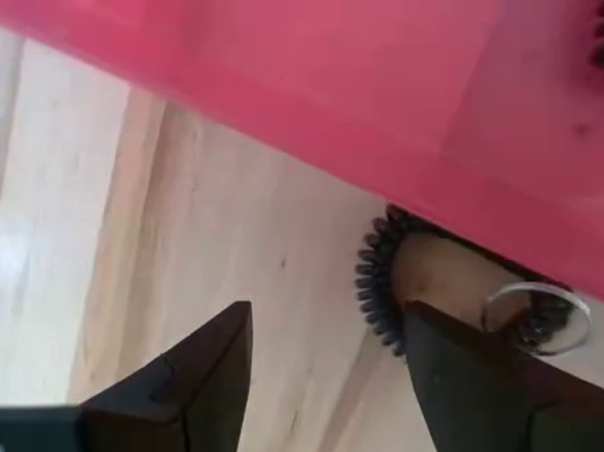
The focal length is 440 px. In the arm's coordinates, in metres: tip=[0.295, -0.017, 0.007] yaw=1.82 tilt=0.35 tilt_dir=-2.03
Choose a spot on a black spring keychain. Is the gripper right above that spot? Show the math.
Black spring keychain: pixel (385, 276)
Where the gripper would land: (339, 311)
Gap right in the picture ≈ 0.012 m
Gap up in the picture ≈ 0.010 m
Picture right, in the arm's axes = (cos(yaw), sin(yaw)) = (cos(1.82), sin(1.82)) = (-0.247, 0.969)
Picture up, in the arm's axes = (-sin(yaw), cos(yaw)) = (-0.969, -0.247)
Move = gap right × picture right + gap up × picture up = 0.012 × (-0.247, 0.969) + 0.010 × (-0.969, -0.247) = (-0.013, 0.009) m
Goal = tip + move = (0.295, -0.017) + (-0.013, 0.009) = (0.282, -0.008) m
Length of the move = √((-0.013)² + 0.009²) = 0.016 m
Lined up (within 0.02 m)? 0.016 < 0.02, so yes
